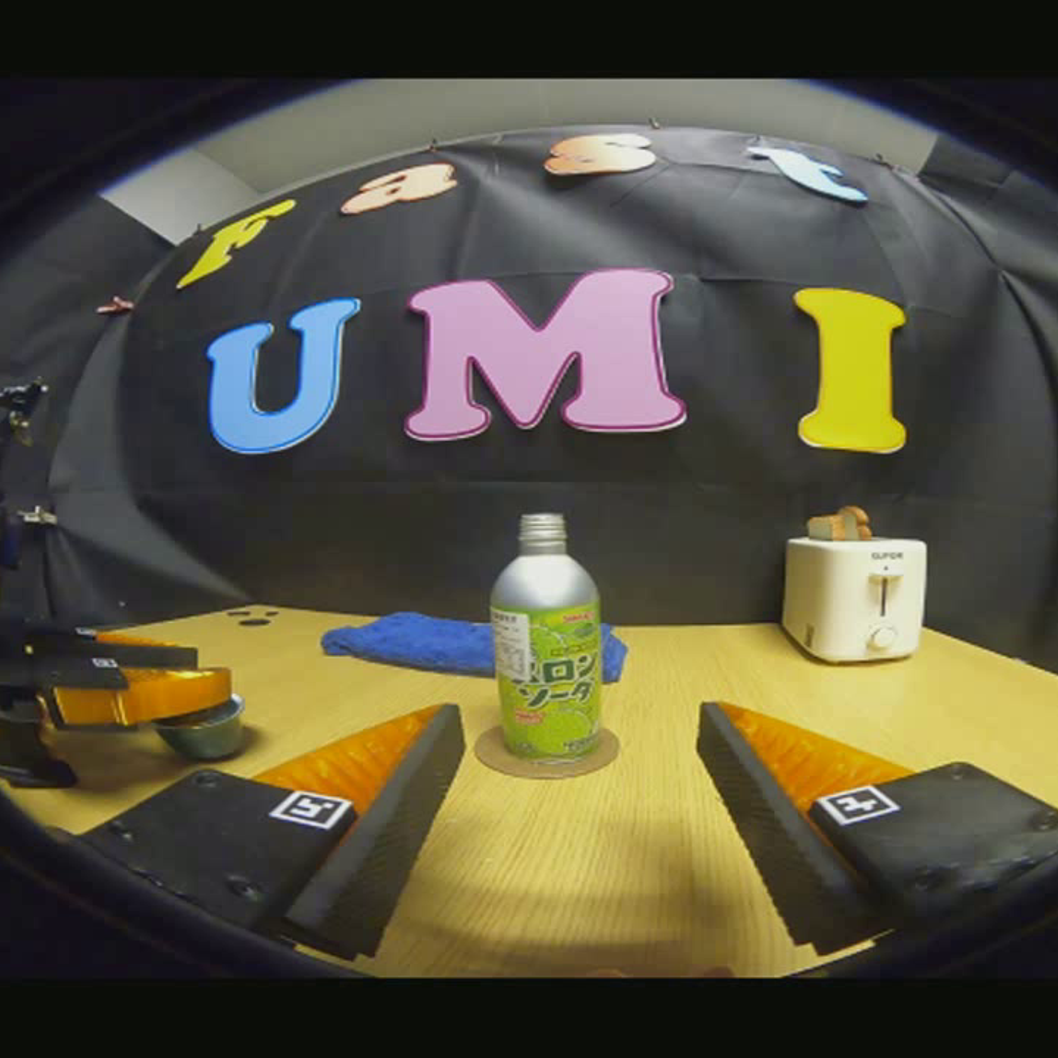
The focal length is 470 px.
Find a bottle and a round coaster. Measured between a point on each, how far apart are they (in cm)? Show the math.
Bottle: at (545, 597), depth ≈ 25.4 cm
Round coaster: at (532, 769), depth ≈ 26.6 cm
Gap across the image ≈ 13.1 cm
Depth gap = 26.6 - 25.4 = 1.2 cm
Distance = √(gap across the image² + depth gap²) = √(13.1² + 1.2²) = 13.2 cm
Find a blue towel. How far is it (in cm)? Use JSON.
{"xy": [415, 641], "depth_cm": 49.6}
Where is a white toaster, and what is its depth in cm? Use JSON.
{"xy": [851, 578], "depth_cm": 39.3}
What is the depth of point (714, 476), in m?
0.575
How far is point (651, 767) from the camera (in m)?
0.268
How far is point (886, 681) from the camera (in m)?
0.362
